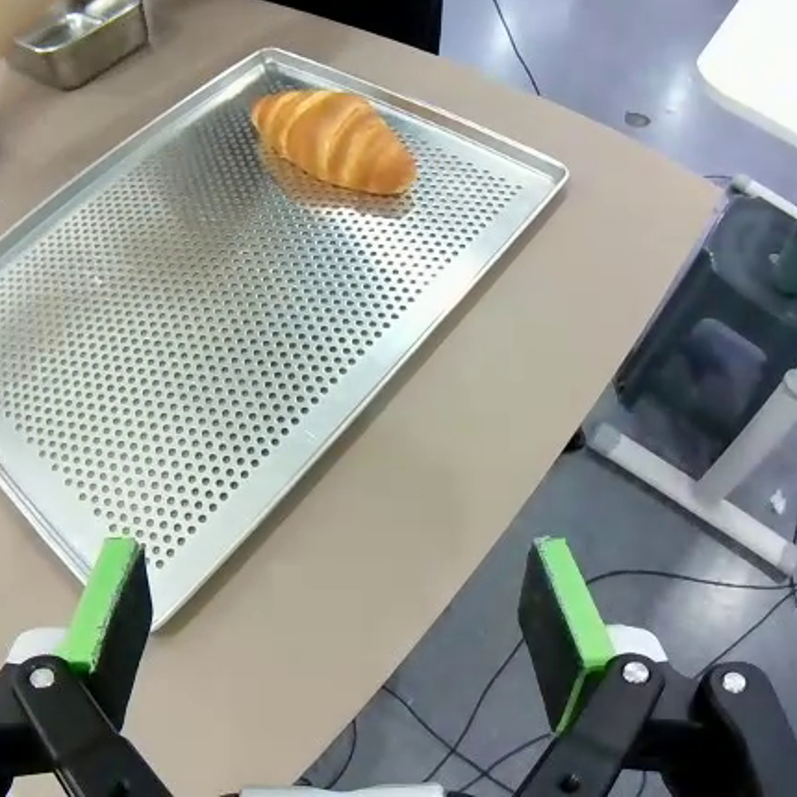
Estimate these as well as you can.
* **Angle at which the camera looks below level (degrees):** 60°
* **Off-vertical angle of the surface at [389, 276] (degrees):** 89°
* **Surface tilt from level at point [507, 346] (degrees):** 0°
